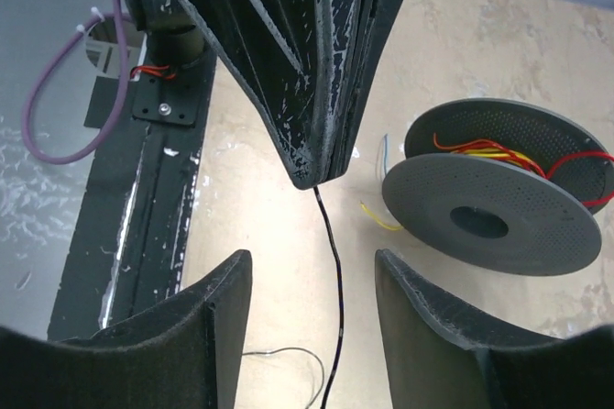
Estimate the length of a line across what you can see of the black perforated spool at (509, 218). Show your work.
True size ~ 19.0 cm
Edge pixels: (383, 187), (600, 241)
Size in pixels = sqrt((600 - 383)**2 + (241 - 187)**2) = 224 px
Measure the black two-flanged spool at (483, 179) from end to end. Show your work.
True size ~ 16.0 cm
Edge pixels: (404, 160), (599, 209)
Size in pixels = sqrt((599 - 404)**2 + (209 - 160)**2) = 201 px
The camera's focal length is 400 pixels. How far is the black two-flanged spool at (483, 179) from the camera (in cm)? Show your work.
Distance = focal length * true size / size in pixels = 400 * 16.0 / 201 = 31.8 cm
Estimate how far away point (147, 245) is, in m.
0.411
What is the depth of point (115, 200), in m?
0.416
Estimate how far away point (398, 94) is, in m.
0.533
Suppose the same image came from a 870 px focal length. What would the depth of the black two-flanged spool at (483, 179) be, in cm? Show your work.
Distance = focal length * true size / size in pixels = 870 * 16.0 / 201 = 69.3 cm
